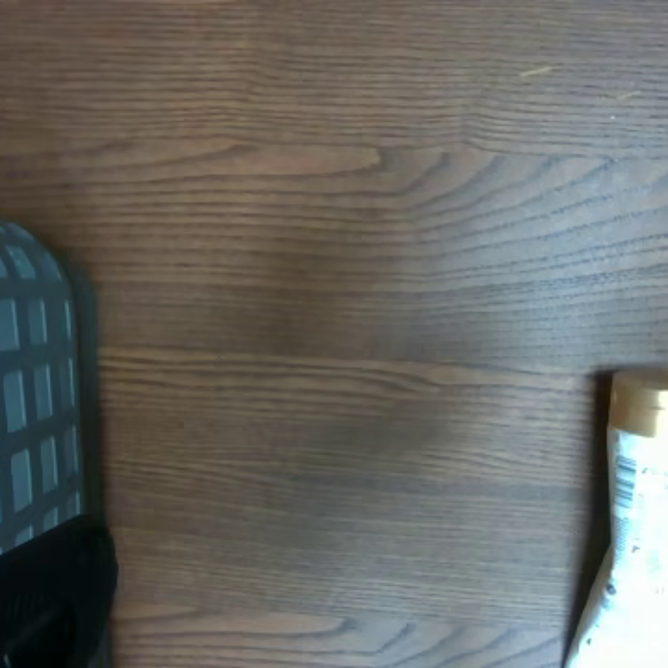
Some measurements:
In the approach direction, what's the distance between the fingertips and the tube in mm?
149 millimeters.
Up or down relative to the camera picture to get the arm pointing at the tube?
Down.
Which way to the tube from the tool tip, left or right?
Right.
